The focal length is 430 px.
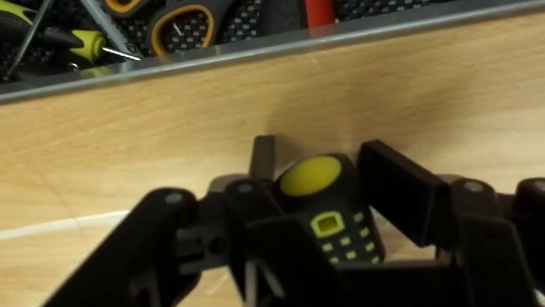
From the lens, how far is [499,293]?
77mm

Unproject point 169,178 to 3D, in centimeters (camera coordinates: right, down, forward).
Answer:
(-4.3, 1.0, 17.7)

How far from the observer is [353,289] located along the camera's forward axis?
73 mm

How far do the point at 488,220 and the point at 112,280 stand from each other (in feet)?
0.276

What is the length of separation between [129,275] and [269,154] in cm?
7.7

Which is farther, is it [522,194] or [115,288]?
[522,194]

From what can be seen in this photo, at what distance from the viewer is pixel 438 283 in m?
0.090

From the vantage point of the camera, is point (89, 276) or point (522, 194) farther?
point (522, 194)

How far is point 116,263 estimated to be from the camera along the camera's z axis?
8.6 cm

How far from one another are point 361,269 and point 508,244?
0.121ft

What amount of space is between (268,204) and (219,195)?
0.019m

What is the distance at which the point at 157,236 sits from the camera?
0.097 m

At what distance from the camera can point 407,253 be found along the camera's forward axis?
17.7 cm

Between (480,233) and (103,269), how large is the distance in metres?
0.080

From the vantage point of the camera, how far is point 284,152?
167mm

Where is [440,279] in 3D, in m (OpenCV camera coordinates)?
(0.035, 0.026, 0.092)

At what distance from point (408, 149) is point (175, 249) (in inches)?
3.98

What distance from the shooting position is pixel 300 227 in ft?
0.315

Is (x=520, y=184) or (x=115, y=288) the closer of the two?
(x=115, y=288)

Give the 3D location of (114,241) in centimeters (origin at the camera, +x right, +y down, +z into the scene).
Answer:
(-3.5, 1.9, 9.5)

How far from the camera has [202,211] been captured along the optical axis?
0.114 meters
